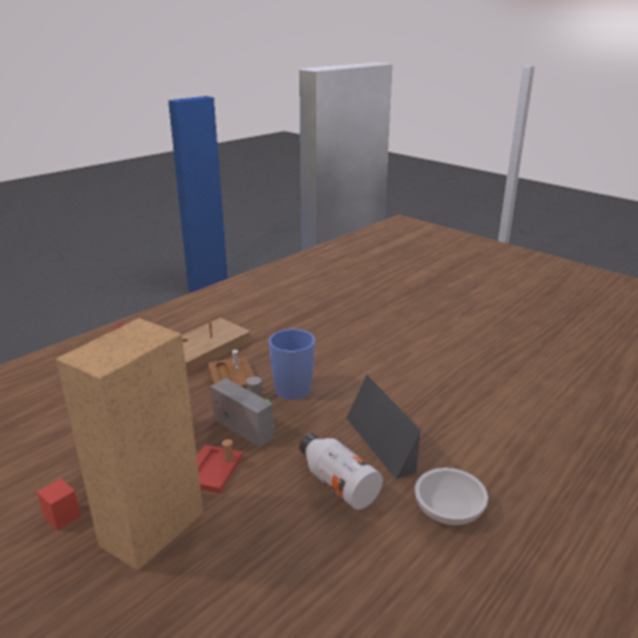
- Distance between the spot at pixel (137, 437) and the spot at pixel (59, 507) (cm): 18.2
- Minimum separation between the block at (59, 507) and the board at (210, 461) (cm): 11.9
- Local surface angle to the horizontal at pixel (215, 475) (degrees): 0
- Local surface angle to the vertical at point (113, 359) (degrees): 90
